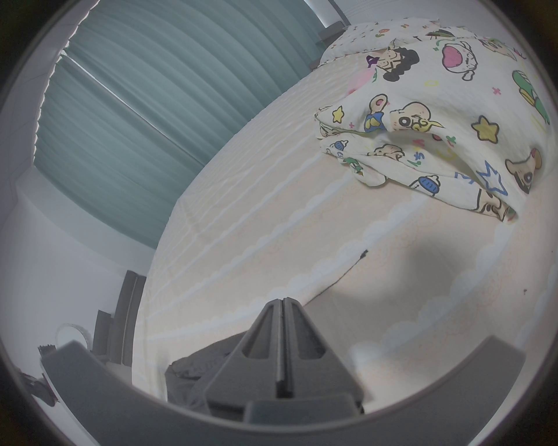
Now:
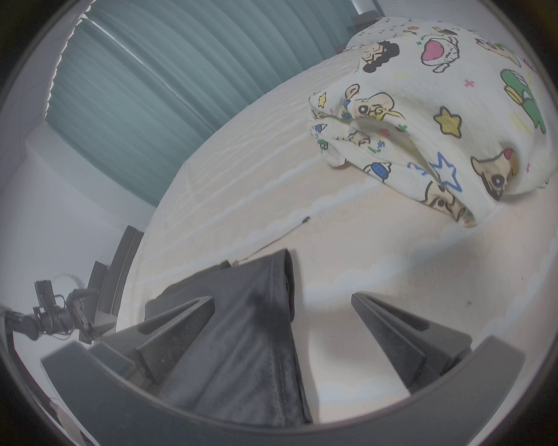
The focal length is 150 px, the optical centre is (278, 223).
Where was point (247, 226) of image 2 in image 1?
[283, 270]
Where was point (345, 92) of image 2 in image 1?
[369, 103]
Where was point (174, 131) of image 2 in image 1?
[164, 169]
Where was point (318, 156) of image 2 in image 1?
[346, 176]
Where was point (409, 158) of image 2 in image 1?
[451, 167]
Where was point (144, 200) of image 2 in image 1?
[142, 243]
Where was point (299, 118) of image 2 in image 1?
[303, 138]
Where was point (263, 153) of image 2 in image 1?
[272, 180]
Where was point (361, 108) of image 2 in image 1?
[402, 120]
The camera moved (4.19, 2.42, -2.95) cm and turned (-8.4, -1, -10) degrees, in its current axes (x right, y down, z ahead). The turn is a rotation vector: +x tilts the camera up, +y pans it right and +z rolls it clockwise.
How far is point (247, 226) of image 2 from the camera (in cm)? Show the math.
Same point in image 1: (283, 270)
Lens distortion: small
Without the rotation = (283, 270) rotated by (8.4, 1, 10) degrees = (279, 247)
Parallax in x = 279 - 247 = 32 px
Pixels from centre = 279 - 278 = 1 px
Depth = (focal length · move right - pixels from centre · move ahead) / parallax = (150 · 4.19 - 1 · (-2.95)) / 32 = (628.5 - (-2.95)) / 32 = 631.45 / 32 = 19.7 cm
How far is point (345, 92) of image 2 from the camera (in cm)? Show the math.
Same point in image 1: (369, 103)
Lens distortion: too large to triangulate
Depth ≈ 12.1 cm
